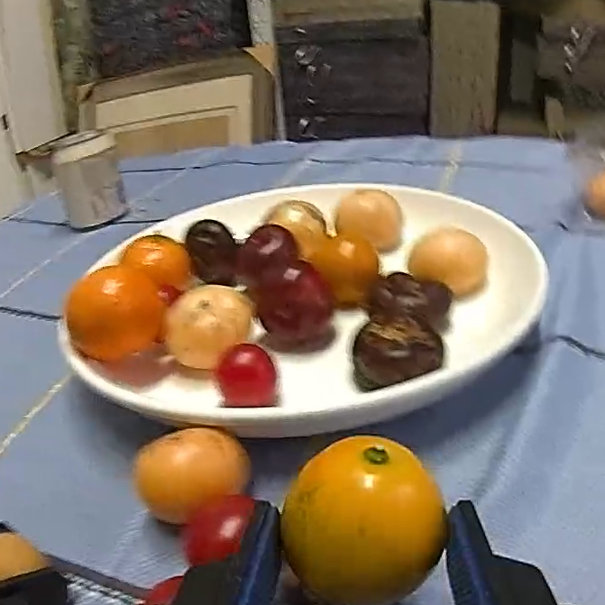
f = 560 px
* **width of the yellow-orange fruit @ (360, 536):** 0.037 meters
